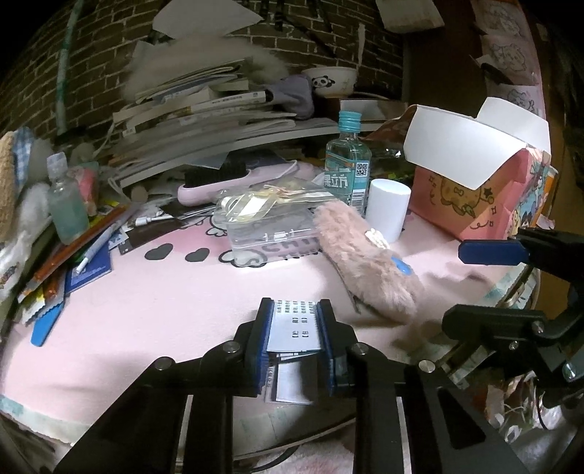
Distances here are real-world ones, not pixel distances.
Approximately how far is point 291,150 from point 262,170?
0.450ft

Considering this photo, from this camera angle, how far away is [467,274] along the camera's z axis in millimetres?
159

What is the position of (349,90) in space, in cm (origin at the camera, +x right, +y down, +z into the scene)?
(10.9, -30.1, 34.0)

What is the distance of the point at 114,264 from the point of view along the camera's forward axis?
163mm

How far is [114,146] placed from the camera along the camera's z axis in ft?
0.864

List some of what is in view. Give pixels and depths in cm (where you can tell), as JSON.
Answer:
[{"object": "fluffy pink plush pouch", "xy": [369, 255]}, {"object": "pink table mat", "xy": [164, 292], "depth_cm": 14.3}, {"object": "open pink cartoon box", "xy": [475, 189]}, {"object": "small white printed packet", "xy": [296, 328], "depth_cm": 10.1}]

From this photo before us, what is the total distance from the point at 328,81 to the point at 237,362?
0.434 meters

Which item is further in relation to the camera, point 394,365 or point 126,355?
point 126,355

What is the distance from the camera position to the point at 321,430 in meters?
0.076

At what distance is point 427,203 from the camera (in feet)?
0.774

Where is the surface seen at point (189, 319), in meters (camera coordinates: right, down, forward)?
(-0.064, 0.044, 0.125)

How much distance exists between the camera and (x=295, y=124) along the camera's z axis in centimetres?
29.9

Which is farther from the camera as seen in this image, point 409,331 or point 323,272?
point 323,272

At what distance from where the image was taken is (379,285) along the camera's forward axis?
102 mm

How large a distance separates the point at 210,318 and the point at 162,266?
0.075 metres

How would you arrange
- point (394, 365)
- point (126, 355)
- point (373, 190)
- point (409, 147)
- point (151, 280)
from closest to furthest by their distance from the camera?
point (394, 365), point (126, 355), point (151, 280), point (373, 190), point (409, 147)

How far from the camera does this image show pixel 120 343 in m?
0.101

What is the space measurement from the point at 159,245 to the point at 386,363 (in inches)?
8.16
